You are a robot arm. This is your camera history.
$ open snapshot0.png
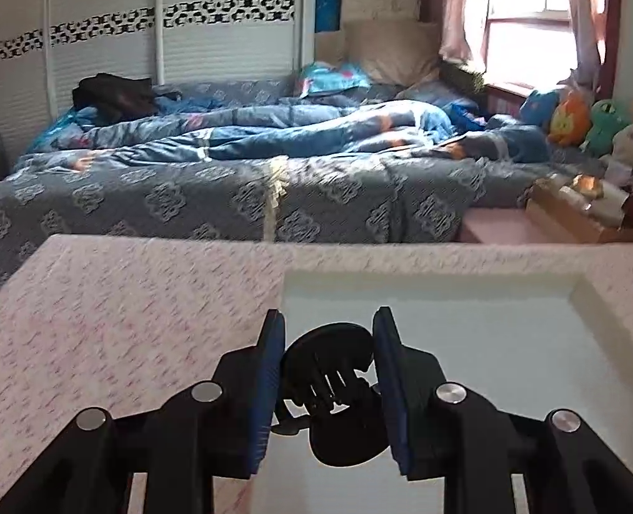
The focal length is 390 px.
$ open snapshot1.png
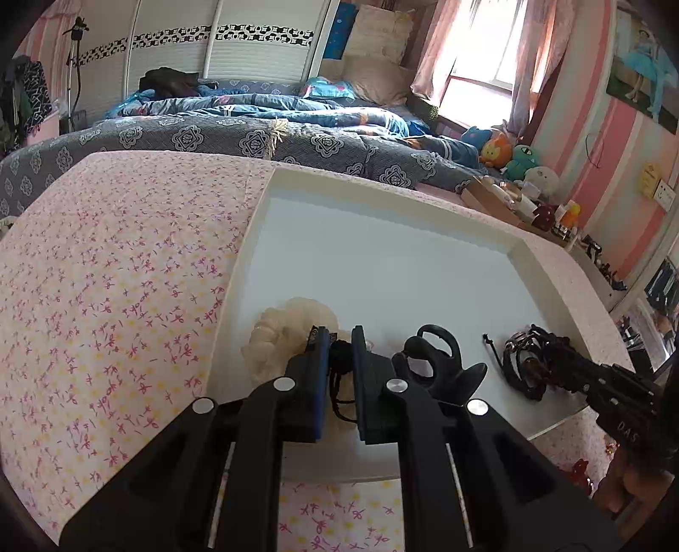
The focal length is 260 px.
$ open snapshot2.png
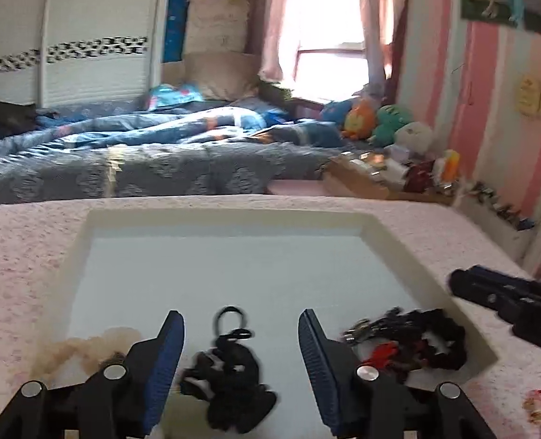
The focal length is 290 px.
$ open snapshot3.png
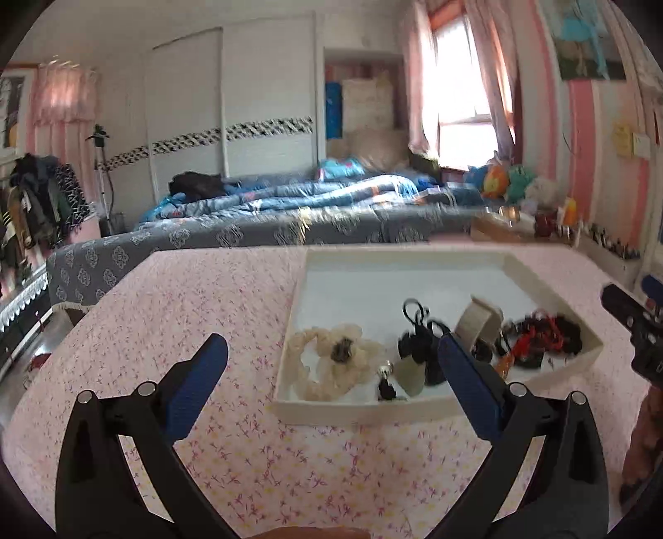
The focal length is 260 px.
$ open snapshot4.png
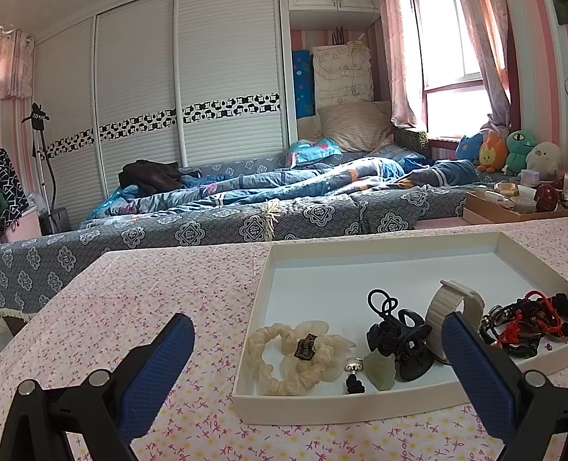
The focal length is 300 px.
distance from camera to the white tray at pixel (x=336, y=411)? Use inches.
6.4 inches

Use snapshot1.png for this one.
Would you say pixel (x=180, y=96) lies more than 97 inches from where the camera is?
no

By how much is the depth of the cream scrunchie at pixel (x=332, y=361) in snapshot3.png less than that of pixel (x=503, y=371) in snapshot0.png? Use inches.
3.5 inches

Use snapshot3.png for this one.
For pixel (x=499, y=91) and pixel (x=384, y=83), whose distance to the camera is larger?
pixel (x=384, y=83)

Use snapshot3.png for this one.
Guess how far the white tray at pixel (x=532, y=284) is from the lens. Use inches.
11.2 inches

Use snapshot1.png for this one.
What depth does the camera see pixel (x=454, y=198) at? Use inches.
26.7 inches

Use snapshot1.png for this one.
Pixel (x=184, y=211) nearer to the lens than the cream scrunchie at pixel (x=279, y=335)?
no

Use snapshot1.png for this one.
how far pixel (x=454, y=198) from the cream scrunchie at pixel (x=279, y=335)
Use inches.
27.6 inches

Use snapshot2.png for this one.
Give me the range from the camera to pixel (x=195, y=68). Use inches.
88.9 inches

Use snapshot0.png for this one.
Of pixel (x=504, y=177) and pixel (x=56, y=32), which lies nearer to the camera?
pixel (x=504, y=177)

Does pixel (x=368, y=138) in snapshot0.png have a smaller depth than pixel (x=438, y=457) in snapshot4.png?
no

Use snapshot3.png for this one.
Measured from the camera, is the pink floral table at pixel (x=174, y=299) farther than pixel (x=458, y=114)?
no

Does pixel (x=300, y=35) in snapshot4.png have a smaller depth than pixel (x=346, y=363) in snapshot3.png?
no

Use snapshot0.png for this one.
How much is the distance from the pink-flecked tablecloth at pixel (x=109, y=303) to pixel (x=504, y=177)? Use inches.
30.5 inches

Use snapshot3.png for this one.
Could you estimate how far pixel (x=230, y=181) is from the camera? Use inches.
90.4 inches

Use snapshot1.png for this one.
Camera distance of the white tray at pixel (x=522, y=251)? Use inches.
11.4 inches

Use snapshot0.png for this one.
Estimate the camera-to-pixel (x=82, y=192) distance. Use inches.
26.8 inches

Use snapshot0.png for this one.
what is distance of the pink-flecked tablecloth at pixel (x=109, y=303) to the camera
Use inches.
13.6 inches

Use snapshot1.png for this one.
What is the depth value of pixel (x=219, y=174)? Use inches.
10.5 inches

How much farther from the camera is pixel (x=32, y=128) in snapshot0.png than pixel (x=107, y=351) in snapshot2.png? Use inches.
87.9 inches

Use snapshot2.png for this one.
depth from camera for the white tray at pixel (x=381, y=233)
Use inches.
13.5 inches

